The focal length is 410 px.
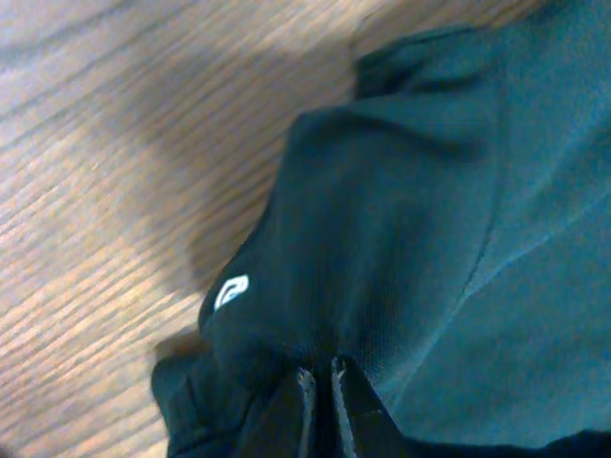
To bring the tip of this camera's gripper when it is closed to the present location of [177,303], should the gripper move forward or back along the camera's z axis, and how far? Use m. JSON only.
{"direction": "forward", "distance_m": 0.115}

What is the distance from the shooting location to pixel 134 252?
207 mm

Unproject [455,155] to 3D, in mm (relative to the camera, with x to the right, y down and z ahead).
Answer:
(65, -32, 177)

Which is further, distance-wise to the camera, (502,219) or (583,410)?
(583,410)

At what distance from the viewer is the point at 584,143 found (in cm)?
18.4

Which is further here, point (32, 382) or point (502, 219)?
point (32, 382)

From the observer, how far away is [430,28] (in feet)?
0.62

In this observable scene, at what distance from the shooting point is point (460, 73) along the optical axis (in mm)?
186

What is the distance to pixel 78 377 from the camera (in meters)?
0.22

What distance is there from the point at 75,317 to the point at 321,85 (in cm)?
16.7

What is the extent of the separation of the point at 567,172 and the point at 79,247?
23.6 cm

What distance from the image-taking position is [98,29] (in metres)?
0.19

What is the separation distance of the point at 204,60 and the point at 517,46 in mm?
145

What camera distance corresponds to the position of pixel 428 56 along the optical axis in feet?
0.62

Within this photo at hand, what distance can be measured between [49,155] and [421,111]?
0.576ft

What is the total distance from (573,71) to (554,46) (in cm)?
1.5

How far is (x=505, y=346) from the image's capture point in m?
0.21

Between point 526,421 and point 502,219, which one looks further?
point 526,421

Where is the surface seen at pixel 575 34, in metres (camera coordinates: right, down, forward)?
(0.123, -0.088, 0.181)

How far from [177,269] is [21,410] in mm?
112

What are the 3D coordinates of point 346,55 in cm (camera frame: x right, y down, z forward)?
(2.0, -8.1, 19.3)

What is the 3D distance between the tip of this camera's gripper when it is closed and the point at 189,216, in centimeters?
13.0

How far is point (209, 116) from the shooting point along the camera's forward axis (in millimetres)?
197

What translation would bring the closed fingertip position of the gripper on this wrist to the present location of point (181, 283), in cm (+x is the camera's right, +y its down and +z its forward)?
(-6.5, -0.7, 11.3)

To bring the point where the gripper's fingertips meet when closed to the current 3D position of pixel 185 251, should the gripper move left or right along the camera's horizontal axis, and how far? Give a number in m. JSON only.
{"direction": "left", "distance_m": 0.062}
